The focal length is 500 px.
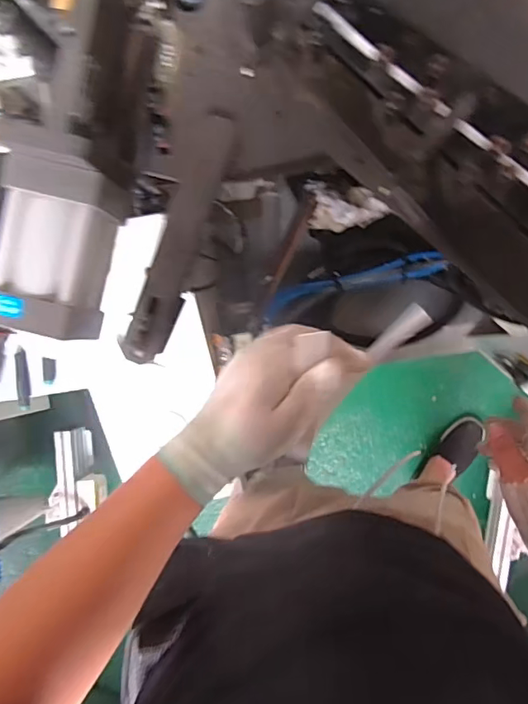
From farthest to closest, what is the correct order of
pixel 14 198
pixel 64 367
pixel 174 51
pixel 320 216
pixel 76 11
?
pixel 64 367 > pixel 320 216 > pixel 174 51 > pixel 14 198 > pixel 76 11

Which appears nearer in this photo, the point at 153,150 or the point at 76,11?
the point at 76,11

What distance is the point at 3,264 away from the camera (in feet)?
1.42

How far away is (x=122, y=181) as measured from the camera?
0.47 m

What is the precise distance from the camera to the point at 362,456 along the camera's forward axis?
1.38 m

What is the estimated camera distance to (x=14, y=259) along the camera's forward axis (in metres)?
0.43

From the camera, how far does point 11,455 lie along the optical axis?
1403mm

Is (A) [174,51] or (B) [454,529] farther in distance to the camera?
(B) [454,529]

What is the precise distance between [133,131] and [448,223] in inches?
11.55

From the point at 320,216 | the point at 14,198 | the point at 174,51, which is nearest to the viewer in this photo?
the point at 14,198

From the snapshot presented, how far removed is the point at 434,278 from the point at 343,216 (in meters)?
0.16

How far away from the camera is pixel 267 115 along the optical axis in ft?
1.49

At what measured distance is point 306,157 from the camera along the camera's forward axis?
46.1cm

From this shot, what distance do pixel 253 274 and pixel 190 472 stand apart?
449 millimetres

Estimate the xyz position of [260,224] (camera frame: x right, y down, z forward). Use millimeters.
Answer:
(1, -192, 765)

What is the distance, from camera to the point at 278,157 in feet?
1.52

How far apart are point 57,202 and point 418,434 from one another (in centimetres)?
115.7

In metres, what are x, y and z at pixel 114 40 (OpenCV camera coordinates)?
(-0.116, -0.249, 0.420)

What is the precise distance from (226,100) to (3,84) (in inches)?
9.09

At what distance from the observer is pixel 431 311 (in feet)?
2.43

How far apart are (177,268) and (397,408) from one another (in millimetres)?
1007

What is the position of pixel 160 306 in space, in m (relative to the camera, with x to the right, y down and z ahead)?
(-0.090, -0.041, 0.472)

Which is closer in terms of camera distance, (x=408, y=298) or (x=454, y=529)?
(x=408, y=298)
